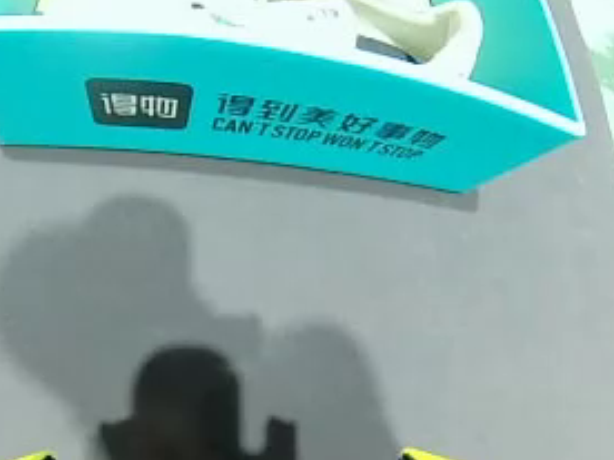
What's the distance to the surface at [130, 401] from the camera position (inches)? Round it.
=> 11
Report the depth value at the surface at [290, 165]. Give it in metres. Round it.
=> 0.34
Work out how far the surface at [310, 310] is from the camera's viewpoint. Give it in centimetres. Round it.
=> 32
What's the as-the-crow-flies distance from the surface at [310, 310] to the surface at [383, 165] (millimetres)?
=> 113
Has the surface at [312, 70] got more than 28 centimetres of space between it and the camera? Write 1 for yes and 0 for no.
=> 0
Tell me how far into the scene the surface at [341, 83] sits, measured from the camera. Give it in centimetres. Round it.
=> 23
